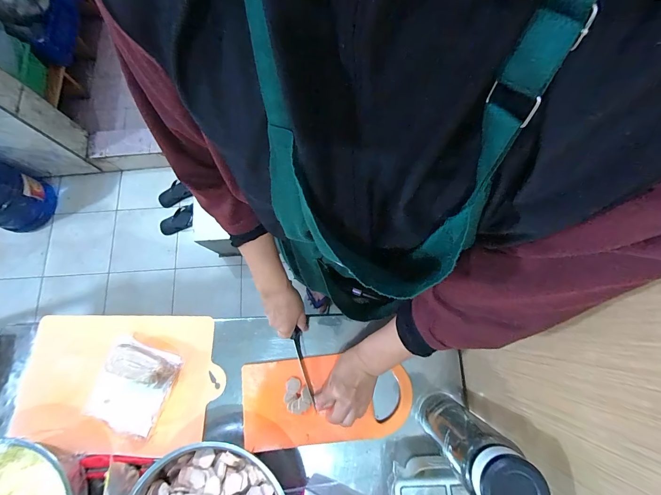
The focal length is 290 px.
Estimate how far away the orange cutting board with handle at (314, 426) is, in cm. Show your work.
Edges: (242, 409), (412, 390)
Physical span ~ 30.3 cm
Span in the image = sqrt((412 - 242)**2 + (409 - 390)**2) = 171 px
Distance = focal length * physical span / span in the image = 290 * 30.3 / 171 = 51.4 cm
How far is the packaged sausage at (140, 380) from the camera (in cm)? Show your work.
Edges: (152, 347), (114, 431)
Physical span ~ 16.3 cm
Span in the image = sqrt((152 - 114)**2 + (431 - 347)**2) = 92 px
Distance = focal length * physical span / span in the image = 290 * 16.3 / 92 = 51.4 cm
